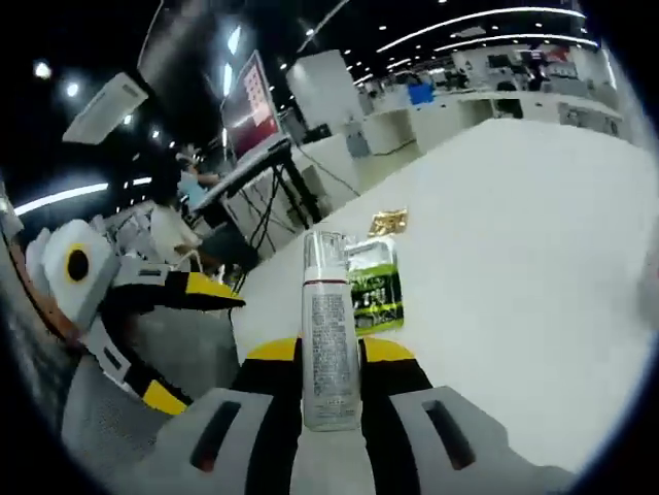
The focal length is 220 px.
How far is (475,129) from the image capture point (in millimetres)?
592

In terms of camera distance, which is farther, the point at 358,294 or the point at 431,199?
the point at 431,199

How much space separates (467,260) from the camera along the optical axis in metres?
0.211

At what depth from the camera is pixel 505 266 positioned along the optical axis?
17.6 cm

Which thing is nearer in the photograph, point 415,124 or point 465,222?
point 465,222

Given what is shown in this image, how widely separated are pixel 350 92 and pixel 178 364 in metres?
5.011

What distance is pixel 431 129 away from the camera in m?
2.311

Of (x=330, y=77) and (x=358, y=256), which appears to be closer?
(x=358, y=256)

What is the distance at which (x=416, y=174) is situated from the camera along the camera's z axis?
45.4 cm

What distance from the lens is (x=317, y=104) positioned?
12.771 ft

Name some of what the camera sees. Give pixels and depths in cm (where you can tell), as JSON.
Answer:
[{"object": "green sachet", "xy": [373, 293], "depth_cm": 23.8}, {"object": "monitor stand", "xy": [257, 155], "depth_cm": 41.3}, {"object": "clear bottle", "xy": [330, 334]}]

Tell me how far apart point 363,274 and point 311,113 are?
15.867 ft

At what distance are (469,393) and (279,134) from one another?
0.521m

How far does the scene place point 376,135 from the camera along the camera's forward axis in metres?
3.297

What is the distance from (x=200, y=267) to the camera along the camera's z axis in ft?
4.404

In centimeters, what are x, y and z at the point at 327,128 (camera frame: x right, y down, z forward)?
(-6.9, -244.4, 417.0)

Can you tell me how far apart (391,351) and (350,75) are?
5.233 m

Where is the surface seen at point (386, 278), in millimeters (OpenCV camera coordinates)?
(64, 41, 246)
